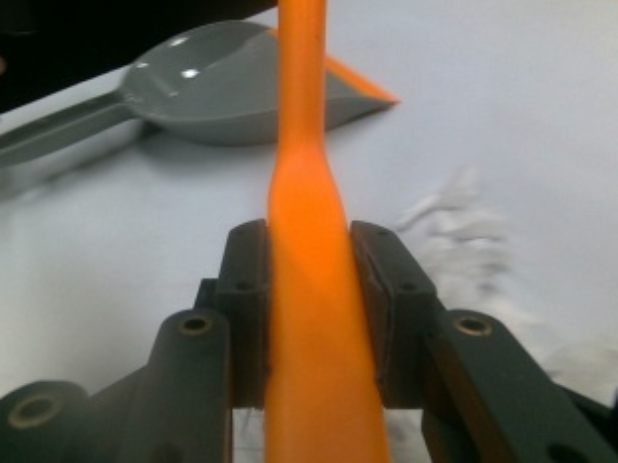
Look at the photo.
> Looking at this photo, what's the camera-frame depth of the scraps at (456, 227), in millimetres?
I'd estimate 191 mm.
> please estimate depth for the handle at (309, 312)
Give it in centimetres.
Somewhere near 8.6 cm.
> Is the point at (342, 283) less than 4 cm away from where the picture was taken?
no
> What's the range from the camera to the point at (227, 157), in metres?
The depth is 0.262 m.
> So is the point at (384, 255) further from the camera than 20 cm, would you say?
no
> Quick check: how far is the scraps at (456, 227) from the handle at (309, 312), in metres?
Around 0.123 m.
